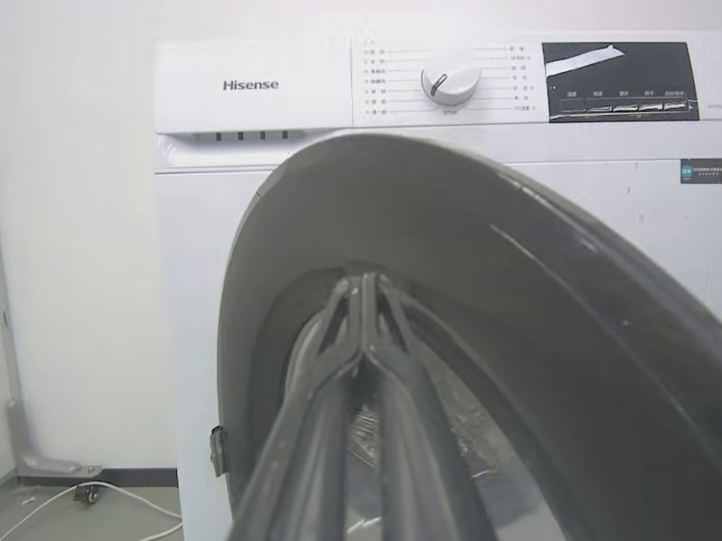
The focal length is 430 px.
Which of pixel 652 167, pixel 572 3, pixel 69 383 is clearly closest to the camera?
pixel 652 167

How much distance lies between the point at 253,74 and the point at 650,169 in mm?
417

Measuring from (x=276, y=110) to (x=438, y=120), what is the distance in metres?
0.17

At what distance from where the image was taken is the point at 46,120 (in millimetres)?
986

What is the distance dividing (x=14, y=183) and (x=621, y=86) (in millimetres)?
1238

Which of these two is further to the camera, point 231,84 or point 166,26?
point 166,26

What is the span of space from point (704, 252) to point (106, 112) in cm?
114.5

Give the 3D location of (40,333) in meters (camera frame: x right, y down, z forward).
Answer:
(-0.794, 0.158, 1.067)

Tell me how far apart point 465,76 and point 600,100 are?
145 millimetres

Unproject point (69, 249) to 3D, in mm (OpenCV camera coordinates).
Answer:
(-700, -50, 1032)

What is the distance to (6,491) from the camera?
3.509 feet

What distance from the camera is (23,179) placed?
100.8 cm

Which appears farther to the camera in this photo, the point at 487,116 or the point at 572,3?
the point at 572,3

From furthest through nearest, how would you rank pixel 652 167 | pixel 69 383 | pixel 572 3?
pixel 69 383 > pixel 572 3 > pixel 652 167

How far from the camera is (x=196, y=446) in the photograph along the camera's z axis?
463mm

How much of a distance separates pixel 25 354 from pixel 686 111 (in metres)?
1.40

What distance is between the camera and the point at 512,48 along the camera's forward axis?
1.428 feet

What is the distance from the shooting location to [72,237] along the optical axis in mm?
1027

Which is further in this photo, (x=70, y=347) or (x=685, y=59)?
(x=70, y=347)

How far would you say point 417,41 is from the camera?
0.43m

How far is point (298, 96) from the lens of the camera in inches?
17.10

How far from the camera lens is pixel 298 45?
0.44 m

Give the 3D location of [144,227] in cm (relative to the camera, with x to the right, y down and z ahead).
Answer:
(-50.7, -10.1, 101.5)
